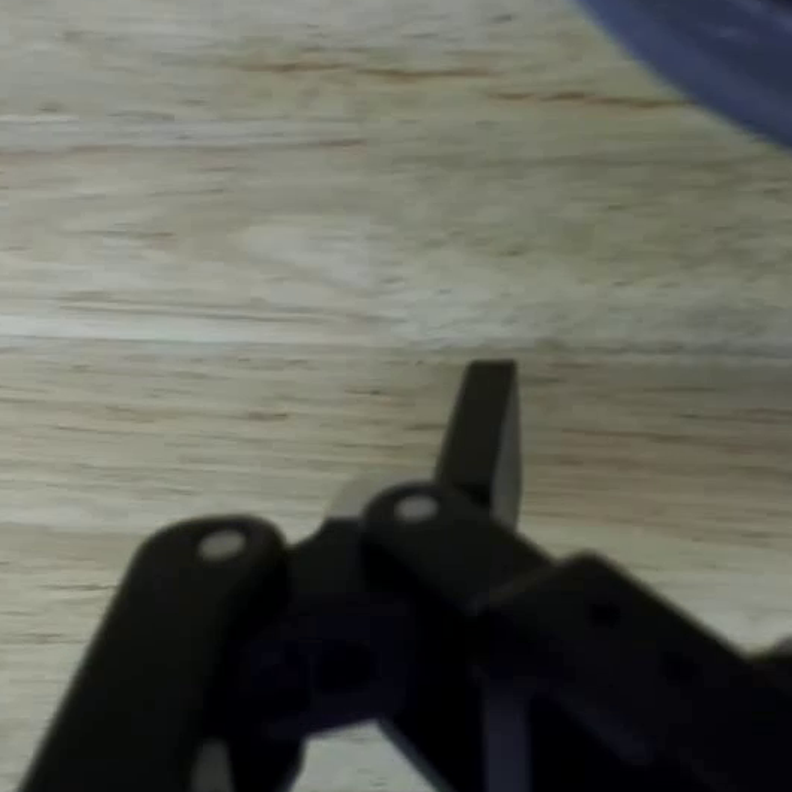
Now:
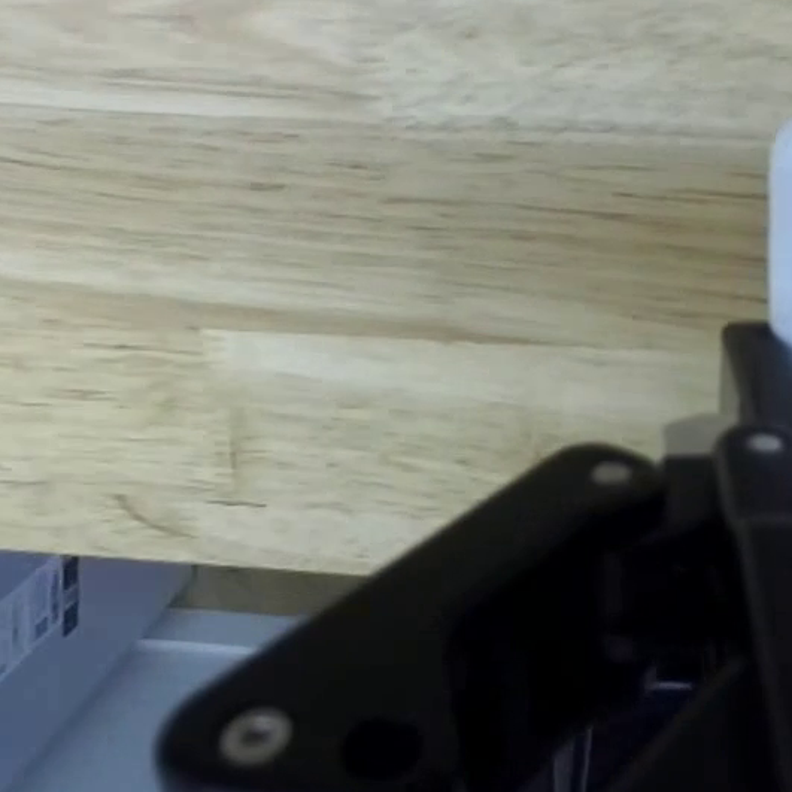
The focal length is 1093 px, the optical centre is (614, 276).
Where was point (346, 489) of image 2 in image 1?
hidden
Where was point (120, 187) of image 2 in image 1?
[83, 420]
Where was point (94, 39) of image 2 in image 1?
[46, 259]
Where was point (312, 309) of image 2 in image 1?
hidden
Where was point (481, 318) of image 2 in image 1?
hidden
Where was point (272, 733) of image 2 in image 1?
on the gripper
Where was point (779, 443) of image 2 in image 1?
on the gripper
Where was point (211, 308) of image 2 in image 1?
hidden
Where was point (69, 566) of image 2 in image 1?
out of view
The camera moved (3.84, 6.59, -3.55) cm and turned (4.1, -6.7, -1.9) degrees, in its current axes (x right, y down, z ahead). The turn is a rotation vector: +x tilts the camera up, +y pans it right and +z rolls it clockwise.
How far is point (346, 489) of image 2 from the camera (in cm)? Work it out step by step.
In image 1: hidden, so can't triangulate
Depth ≈ 29.4 cm
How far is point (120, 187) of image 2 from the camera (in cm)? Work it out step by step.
In image 1: (83, 420)
Lens distortion: small
Corrected for the turn = (83, 420) rotated by (-4.1, 6.7, 1.9) degrees = (223, 477)
Shift in y = 477 − 187 = 290 px
Pixels from centre = 477 − 276 = 201 px
Depth = (focal length × move down − pixels from centre × move ahead) / shift = (1093 × 6.59 − 201 × (-3.55)) / 290 = (7202.87 − (-713.55)) / 290 = 7916.42 / 290 = 27.3 cm
